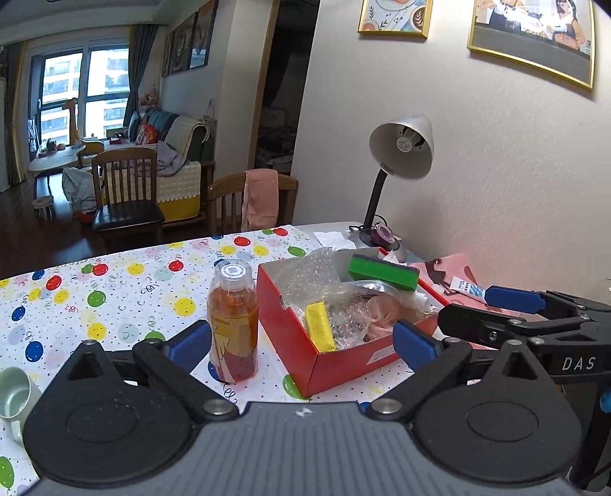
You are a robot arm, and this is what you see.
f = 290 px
**Question:** What distance separates pixel [446, 69] from the camera, in m?
**Answer:** 0.65 m

**Question:** Pixel [83, 138] — depth, in m?
**Answer:** 3.35 m

**Question:** Work out how far pixel [211, 80] is from the camera's viewpoint. (in m)
**Answer:** 1.96 m

**Question:** What is the depth value of pixel [221, 162], in m?
**Answer:** 2.15 m

**Question:** What's the z-distance of pixel [338, 458] from the camera, in m?
**Answer:** 0.04 m

**Question:** What depth does the camera see pixel [104, 185] at, in m?
**Answer:** 1.50 m

**Question:** What's the range from the camera to pixel [147, 296], in m?
**Answer:** 0.51 m

